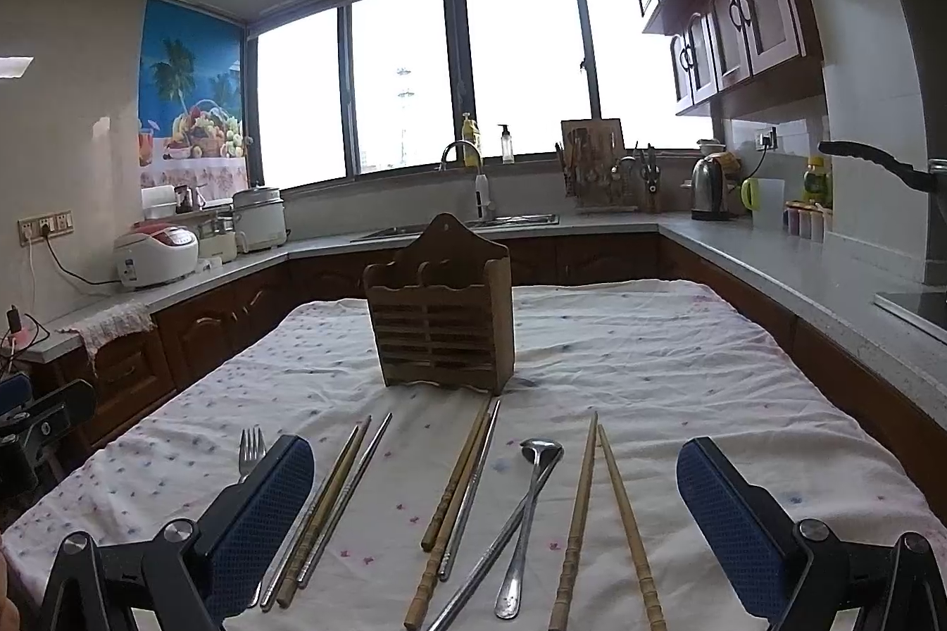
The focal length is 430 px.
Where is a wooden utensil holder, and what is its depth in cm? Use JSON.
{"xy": [441, 314], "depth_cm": 44.2}
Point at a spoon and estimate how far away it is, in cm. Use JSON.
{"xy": [511, 596], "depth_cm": 20.3}
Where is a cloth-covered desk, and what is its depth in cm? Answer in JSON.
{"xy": [662, 350], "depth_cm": 50.1}
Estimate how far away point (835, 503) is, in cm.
20.7
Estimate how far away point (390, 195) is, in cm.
209.0
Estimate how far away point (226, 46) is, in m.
1.828
